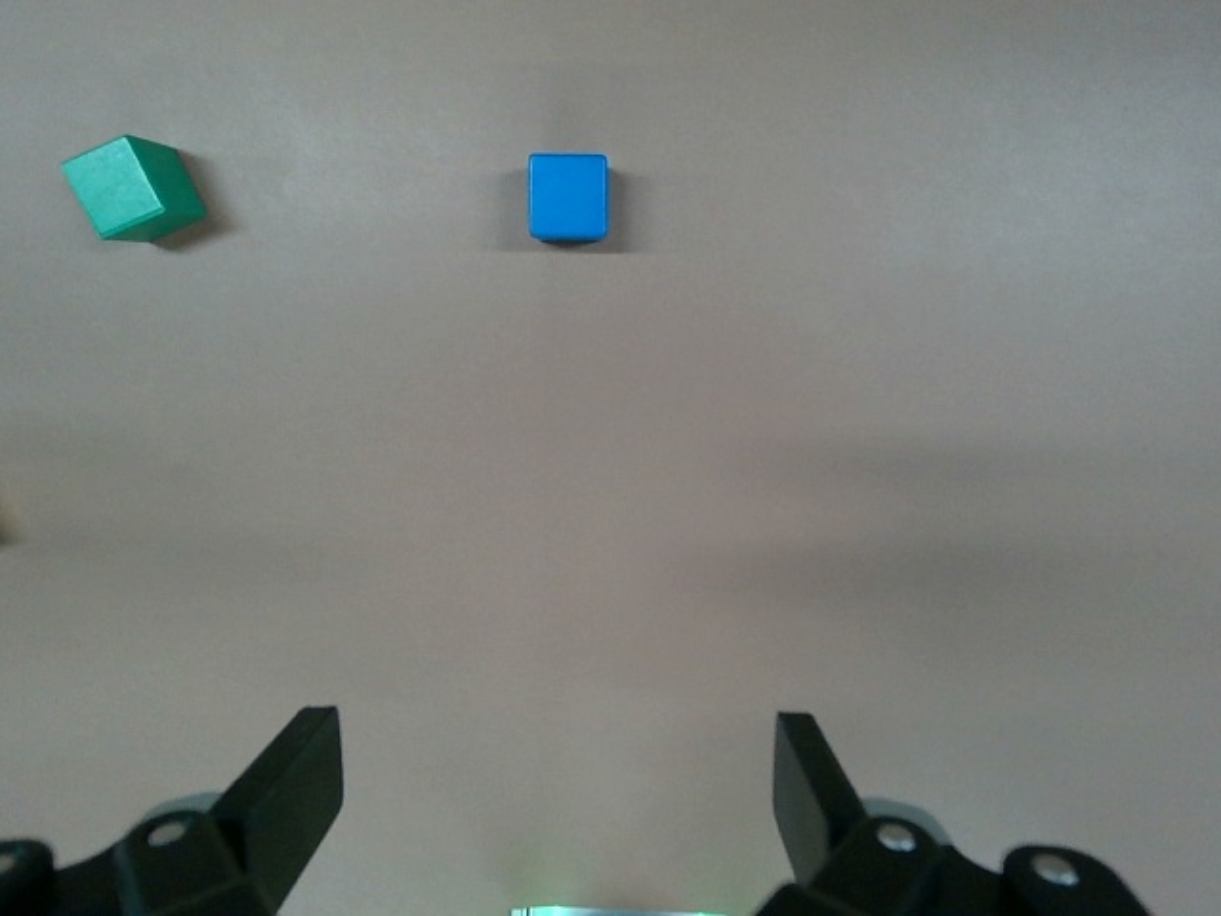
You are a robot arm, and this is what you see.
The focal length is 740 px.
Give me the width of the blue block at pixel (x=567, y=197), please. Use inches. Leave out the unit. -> 2.0
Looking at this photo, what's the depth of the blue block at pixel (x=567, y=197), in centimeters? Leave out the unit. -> 45.6
